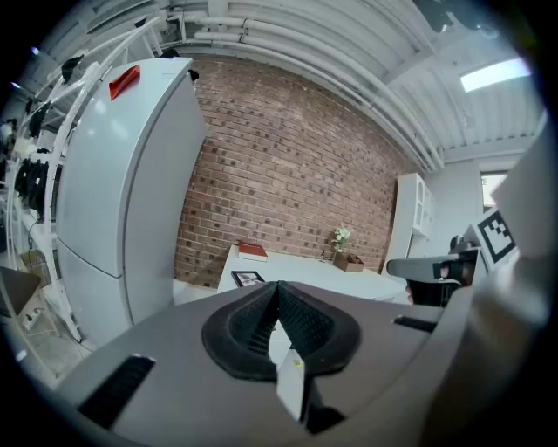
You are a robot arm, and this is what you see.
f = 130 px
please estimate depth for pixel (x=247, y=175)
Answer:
910 millimeters
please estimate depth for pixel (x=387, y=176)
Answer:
1305 millimeters
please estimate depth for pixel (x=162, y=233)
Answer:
555 millimeters
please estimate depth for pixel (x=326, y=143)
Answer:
1055 millimeters
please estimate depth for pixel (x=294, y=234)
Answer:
1031 millimeters
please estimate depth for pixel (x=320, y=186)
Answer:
1062 millimeters
